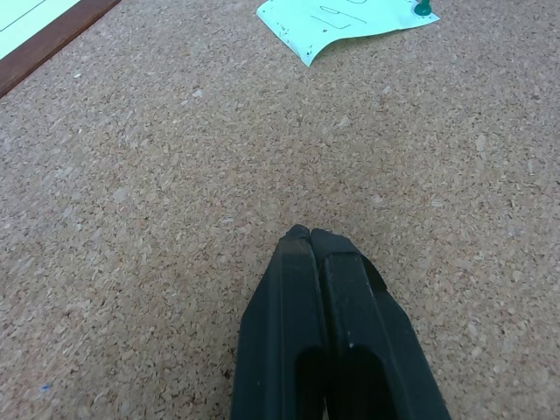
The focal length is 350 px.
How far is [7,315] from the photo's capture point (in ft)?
0.33

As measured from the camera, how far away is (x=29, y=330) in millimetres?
97

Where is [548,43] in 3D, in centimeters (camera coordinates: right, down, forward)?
(11.8, -7.4, 14.9)

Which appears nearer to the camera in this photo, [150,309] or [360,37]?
[150,309]

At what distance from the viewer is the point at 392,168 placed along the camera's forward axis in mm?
119

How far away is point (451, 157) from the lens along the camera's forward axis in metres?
0.12

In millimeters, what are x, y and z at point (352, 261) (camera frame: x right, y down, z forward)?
(16, 11, 75)

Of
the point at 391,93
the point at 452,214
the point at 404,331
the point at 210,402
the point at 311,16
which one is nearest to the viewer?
the point at 404,331

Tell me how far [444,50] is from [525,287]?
0.351ft

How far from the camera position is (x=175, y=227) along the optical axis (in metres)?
0.11

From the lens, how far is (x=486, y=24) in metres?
0.16

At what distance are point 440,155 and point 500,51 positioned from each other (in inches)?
2.72

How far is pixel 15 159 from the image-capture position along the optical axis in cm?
12.9

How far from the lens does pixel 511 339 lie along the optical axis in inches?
3.55

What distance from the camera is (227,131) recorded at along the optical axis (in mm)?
131

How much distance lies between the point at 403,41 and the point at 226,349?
0.15m

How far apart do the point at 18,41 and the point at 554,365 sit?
255 millimetres

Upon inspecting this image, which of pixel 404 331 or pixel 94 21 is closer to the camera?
pixel 404 331

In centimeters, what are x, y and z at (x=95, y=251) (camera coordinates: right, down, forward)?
(-5.8, 1.3, 10.8)

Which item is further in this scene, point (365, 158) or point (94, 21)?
point (94, 21)

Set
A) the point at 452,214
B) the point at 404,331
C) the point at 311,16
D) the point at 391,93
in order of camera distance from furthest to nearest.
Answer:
the point at 311,16 → the point at 391,93 → the point at 452,214 → the point at 404,331

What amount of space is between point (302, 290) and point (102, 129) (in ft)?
0.37

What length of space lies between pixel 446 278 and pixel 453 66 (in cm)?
9.6
